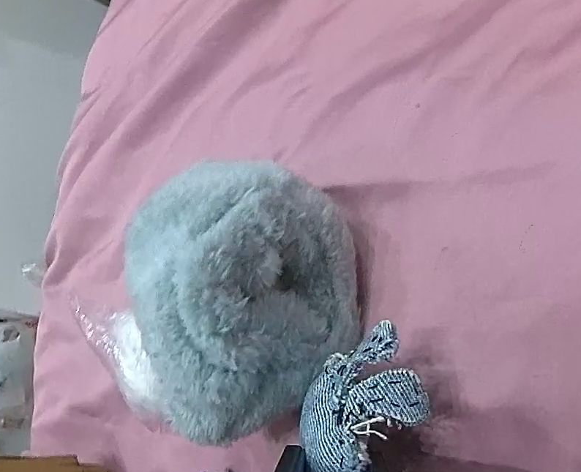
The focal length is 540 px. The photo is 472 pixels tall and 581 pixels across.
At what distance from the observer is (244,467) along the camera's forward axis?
21.3 centimetres

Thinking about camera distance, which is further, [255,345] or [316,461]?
[255,345]

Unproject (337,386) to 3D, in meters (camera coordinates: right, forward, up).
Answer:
(0.011, 0.128, -0.036)

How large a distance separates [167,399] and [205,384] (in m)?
0.02

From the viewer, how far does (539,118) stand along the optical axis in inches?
5.99

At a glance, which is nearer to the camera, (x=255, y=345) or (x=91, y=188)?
(x=255, y=345)

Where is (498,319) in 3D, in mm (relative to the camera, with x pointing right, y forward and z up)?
(59, 147, -23)

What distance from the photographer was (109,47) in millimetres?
421

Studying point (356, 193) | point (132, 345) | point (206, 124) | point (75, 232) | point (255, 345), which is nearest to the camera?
point (255, 345)

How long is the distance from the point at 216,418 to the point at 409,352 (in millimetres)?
63

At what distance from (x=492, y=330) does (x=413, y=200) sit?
55 mm

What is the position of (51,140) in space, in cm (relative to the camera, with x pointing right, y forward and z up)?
(-61.7, 131.6, 26.7)

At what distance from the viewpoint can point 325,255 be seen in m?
0.17

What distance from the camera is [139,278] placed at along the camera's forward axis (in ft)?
0.54

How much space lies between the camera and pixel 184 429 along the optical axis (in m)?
0.16

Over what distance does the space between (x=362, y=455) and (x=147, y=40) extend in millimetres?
336

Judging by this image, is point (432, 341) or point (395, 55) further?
point (395, 55)

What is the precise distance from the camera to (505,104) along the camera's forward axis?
16.3 cm

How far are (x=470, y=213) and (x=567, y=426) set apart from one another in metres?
0.07

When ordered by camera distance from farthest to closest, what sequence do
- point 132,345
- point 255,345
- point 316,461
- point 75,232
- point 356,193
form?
point 75,232 > point 132,345 > point 356,193 > point 255,345 > point 316,461

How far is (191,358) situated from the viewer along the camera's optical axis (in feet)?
0.49

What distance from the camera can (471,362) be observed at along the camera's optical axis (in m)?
0.15

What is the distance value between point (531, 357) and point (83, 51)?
1.51 m
